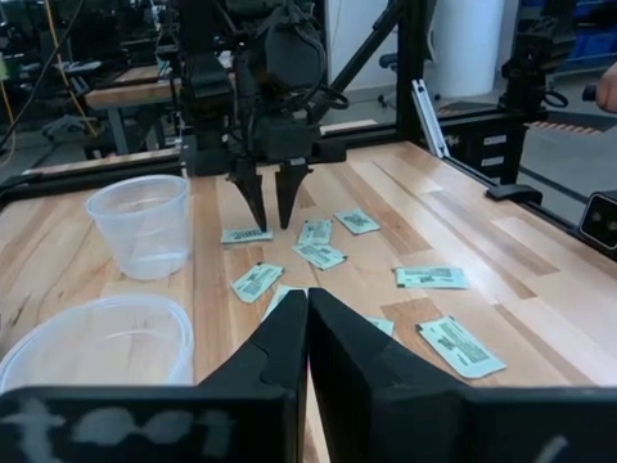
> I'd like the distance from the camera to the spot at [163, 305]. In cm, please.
25.1 cm
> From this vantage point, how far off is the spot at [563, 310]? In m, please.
0.359 m
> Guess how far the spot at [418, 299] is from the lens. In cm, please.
38.3 cm
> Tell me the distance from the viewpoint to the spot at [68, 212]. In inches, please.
24.2 in
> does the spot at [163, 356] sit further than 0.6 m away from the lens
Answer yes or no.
no
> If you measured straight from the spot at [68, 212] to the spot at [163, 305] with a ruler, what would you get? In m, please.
0.468 m
